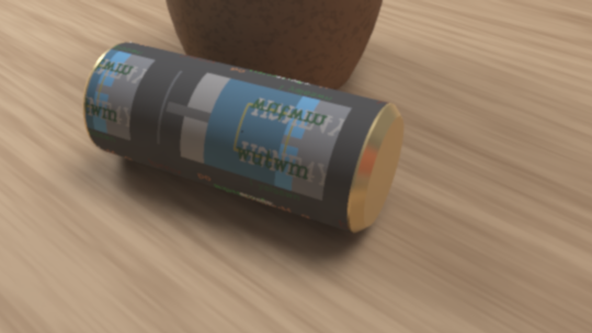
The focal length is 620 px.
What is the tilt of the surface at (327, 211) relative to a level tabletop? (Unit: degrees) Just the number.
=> 77
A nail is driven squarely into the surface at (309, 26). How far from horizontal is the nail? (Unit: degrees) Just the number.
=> 7
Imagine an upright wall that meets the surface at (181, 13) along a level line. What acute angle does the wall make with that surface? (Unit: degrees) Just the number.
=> 7
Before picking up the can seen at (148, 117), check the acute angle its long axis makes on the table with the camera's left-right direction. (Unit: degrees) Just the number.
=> 25
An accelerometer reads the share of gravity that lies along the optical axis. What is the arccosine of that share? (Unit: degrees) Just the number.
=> 52
